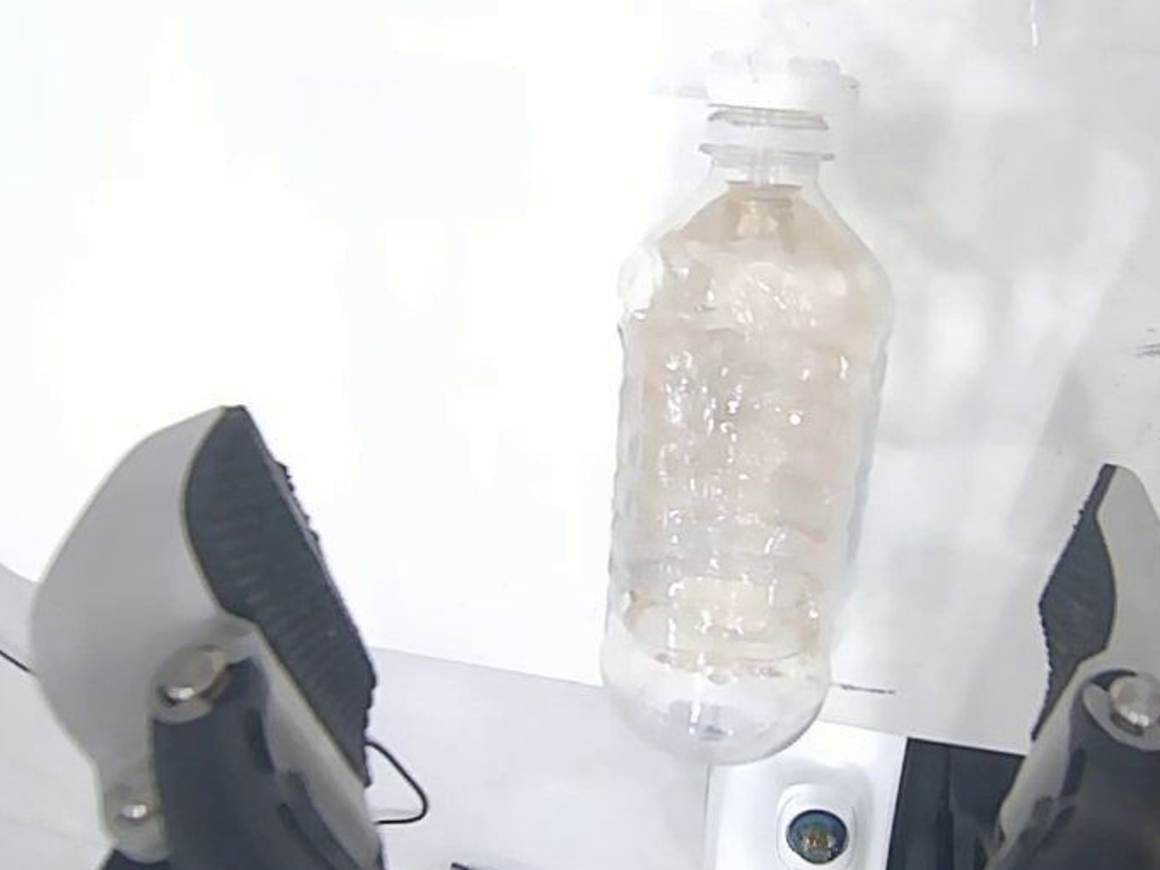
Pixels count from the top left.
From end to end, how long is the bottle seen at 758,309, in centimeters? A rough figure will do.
At its longest, the bottle seen at 758,309 measures roughly 17 centimeters.
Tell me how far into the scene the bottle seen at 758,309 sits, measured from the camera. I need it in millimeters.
The distance from the camera to the bottle seen at 758,309 is 181 millimeters.
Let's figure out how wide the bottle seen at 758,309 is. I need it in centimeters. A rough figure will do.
Side to side, the width of the bottle seen at 758,309 is about 6 centimeters.
